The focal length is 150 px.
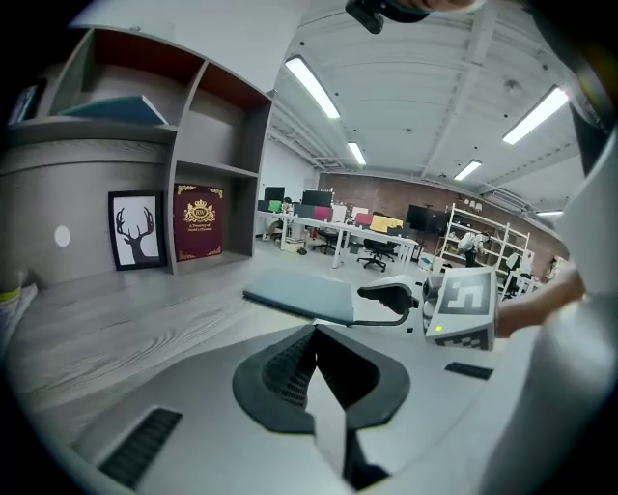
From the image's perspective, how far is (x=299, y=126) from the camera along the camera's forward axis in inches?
102.09

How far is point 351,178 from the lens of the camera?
464.0 centimetres

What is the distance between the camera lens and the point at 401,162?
343.0 centimetres

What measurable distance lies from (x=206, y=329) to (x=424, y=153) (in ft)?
14.56

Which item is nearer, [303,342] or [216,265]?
[303,342]

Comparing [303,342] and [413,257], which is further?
[413,257]

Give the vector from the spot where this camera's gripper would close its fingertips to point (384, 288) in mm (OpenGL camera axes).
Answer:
(113, -7, -114)

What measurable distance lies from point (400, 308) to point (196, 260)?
0.53 m

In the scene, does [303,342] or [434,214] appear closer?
[303,342]

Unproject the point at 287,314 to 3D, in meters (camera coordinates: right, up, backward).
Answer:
(-0.044, -0.112, -0.248)

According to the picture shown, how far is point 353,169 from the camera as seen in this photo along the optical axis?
4.52 meters

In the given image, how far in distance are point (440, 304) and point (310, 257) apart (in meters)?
2.80

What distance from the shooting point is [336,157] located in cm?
397.8

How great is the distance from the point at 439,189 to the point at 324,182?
12.828ft

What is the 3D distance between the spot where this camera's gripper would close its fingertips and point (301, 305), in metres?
0.16

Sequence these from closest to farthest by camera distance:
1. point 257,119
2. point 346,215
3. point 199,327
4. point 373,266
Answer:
point 199,327 → point 257,119 → point 346,215 → point 373,266

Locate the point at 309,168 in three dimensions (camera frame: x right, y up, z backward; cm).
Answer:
(-7.6, 298.1, -481.8)

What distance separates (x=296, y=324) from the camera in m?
0.23

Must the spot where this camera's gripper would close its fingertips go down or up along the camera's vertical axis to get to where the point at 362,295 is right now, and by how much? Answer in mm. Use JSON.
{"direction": "down", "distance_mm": 24}

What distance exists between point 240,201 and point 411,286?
1.793 feet

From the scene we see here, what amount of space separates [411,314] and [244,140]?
0.67m

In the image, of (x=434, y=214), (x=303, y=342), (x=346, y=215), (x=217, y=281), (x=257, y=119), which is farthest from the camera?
(x=434, y=214)

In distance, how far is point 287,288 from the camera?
30.9 cm

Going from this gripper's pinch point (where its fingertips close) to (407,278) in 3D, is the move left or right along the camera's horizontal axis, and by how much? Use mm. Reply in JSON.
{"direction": "right", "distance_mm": 147}

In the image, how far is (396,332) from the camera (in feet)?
0.52

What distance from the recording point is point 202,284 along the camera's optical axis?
278 mm

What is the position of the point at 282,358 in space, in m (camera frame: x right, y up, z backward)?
(-0.015, -0.056, -0.067)
